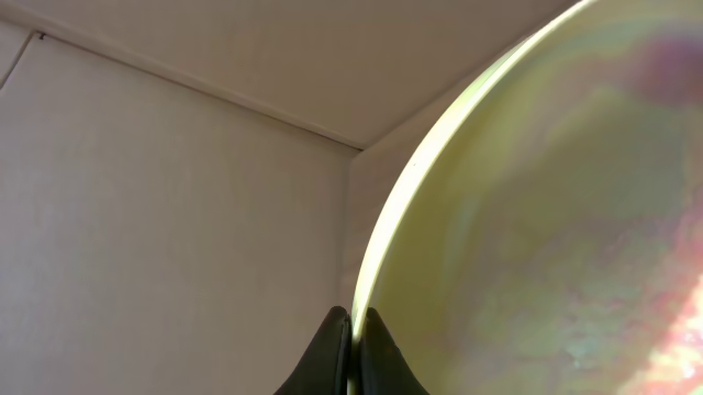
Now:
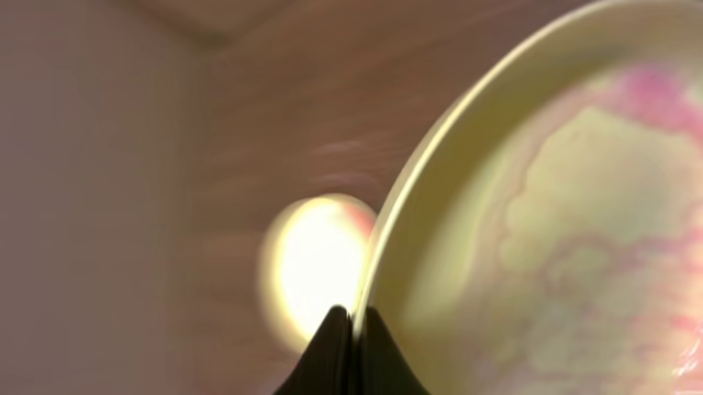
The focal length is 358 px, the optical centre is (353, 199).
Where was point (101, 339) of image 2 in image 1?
out of view
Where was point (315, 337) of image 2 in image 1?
on the gripper
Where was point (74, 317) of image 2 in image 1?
out of view
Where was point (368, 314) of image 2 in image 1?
on the gripper
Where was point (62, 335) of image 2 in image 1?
out of view
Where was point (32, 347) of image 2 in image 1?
out of view
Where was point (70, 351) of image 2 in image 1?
out of view
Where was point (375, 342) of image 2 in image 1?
on the gripper
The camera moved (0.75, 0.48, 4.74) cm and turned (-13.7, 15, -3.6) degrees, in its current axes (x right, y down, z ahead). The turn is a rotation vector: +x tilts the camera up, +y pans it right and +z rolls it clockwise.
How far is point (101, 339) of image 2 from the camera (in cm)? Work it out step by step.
Same point in image 1: out of view, so can't triangulate
Estimated depth ≈ 51.7 cm
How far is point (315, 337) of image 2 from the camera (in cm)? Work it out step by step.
Same point in image 1: it moves with the camera, so can't triangulate
Estimated depth ≈ 7.6 cm
